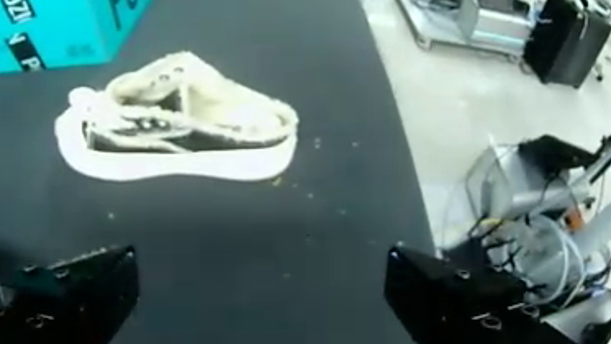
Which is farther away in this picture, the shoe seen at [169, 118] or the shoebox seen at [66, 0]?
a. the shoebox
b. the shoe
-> a
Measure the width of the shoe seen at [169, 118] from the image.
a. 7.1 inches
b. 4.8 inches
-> b
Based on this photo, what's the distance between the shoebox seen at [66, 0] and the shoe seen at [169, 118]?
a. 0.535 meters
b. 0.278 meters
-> b
